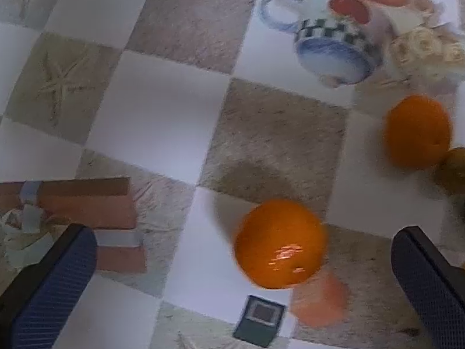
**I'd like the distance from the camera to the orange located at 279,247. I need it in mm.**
~139 mm.

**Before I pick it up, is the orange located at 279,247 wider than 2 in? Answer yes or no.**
No.

